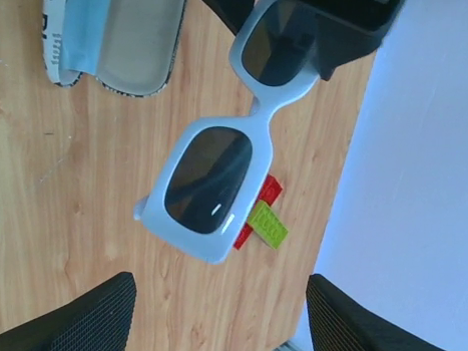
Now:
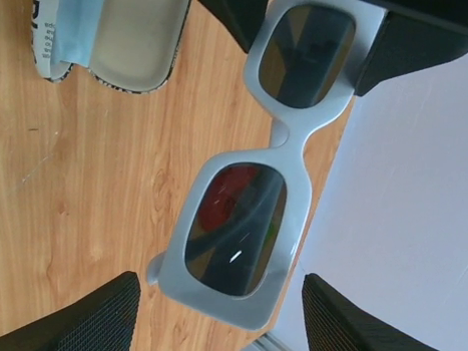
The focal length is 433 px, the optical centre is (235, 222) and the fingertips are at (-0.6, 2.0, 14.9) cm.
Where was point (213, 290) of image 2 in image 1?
[188, 229]
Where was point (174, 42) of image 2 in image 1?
[171, 48]
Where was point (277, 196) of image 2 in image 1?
[248, 157]
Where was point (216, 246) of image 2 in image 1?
[194, 194]
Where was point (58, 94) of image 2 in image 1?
[70, 101]
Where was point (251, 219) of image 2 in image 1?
[226, 175]
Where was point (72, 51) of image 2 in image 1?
[80, 61]
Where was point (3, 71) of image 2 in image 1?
[21, 81]
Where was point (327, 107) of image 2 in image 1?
[295, 86]
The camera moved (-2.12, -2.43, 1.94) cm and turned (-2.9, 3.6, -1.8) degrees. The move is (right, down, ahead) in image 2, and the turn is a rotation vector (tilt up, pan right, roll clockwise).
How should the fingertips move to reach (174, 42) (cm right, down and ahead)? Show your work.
Same point in image 1: (171, 48)
Lens distortion: small
Without the rotation = (171, 48) rotated by (2.9, -3.6, 1.8) degrees = (147, 17)
Shift in x = 147 - 174 = -27 px
Pixels from centre = 147 - 235 = -88 px
Depth = (focal length × move right - pixels from centre × move ahead) / shift = (433 × (-2.12) - (-88) × 1.94) / (-27) = (-917.96 - (-170.72)) / (-27) = -747.24 / (-27) = 27.7 cm
Right of the camera = (x - centre x) × depth / focal length = (174 - 235) × 27.7 / 433 = -3.9 cm
Down from the camera = (y - centre y) × depth / focal length = (42 - 222) × 27.7 / 433 = -11.5 cm
Offset = (right, down, depth) - fingertips = (-3.9, -11.5, 27.7) - (-0.6, 2.0, 14.9) = (-3.3, -13.5, 12.8) cm
If I closed now, would that point be between the fingertips? no
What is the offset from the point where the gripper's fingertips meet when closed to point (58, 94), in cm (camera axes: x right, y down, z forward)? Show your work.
Same point in image 1: (70, 101)
Lens distortion: small
Without the rotation = (70, 101) rotated by (2.9, -3.6, 1.8) degrees = (39, 68)
Shift in y = 68 - 94 = -26 px
Pixels from centre = 68 - 222 = -154 px
Depth = (focal length × move down - pixels from centre × move ahead) / shift = (433 × (-2.43) - (-154) × 1.94) / (-26) = (-1052.19 - (-298.76)) / (-26) = -753.43 / (-26) = 29.0 cm
Right of the camera = (x - centre x) × depth / focal length = (58 - 235) × 29.0 / 433 = -11.9 cm
Down from the camera = (y - centre y) × depth / focal length = (94 - 222) × 29.0 / 433 = -8.6 cm
Offset = (right, down, depth) - fingertips = (-11.9, -8.6, 29.0) - (-0.6, 2.0, 14.9) = (-11.3, -10.6, 14.1) cm
If I closed now, would that point be between the fingertips? no
